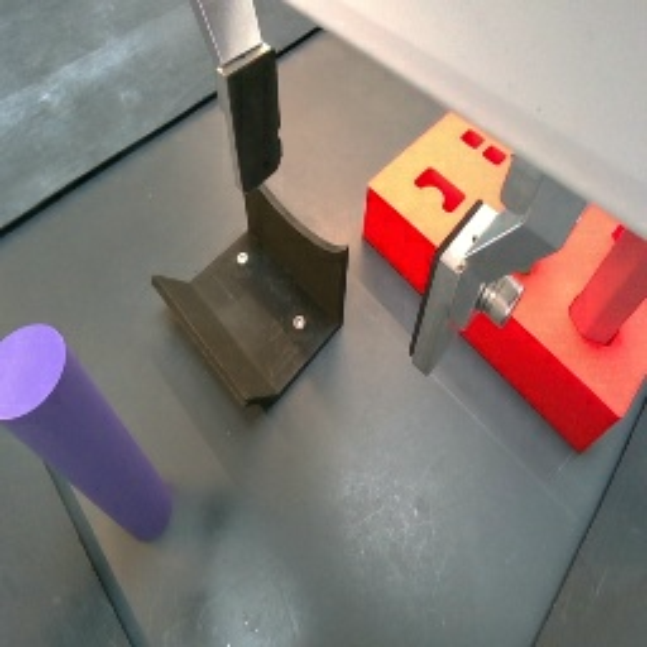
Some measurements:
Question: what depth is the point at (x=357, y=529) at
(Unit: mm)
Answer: 272

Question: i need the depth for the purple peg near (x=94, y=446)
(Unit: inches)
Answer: 7.2

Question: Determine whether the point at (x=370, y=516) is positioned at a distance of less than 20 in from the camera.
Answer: Yes.

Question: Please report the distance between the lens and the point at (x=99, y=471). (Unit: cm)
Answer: 19.2

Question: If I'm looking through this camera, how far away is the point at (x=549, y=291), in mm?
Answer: 297

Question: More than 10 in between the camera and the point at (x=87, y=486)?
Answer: No.

